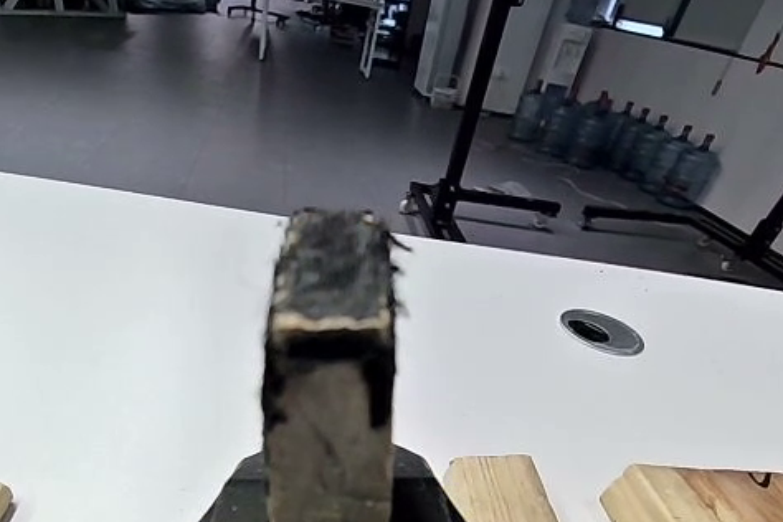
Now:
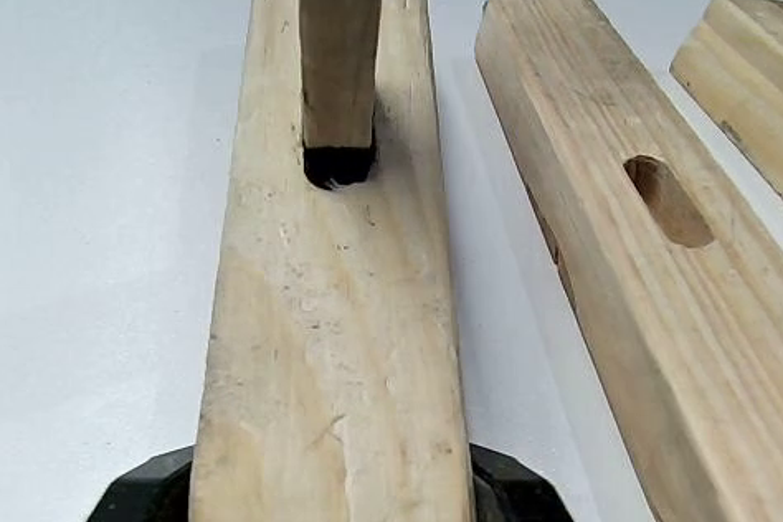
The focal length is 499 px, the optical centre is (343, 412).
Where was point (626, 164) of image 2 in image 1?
out of view
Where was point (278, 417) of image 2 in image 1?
out of view
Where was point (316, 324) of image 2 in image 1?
out of view
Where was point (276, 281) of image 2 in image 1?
out of view
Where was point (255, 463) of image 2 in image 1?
out of view
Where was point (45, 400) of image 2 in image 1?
out of view
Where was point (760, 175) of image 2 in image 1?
out of view
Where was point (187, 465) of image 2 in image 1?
out of view
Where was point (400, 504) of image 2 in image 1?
out of view
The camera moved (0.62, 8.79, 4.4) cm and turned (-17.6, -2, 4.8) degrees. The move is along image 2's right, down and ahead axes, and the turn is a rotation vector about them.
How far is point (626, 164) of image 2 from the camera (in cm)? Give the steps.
In image 1: out of view, so can't triangulate
Depth by eye ~ 12.2 cm
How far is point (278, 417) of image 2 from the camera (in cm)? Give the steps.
In image 1: out of view, so can't triangulate
Depth by eye ~ 7.6 cm
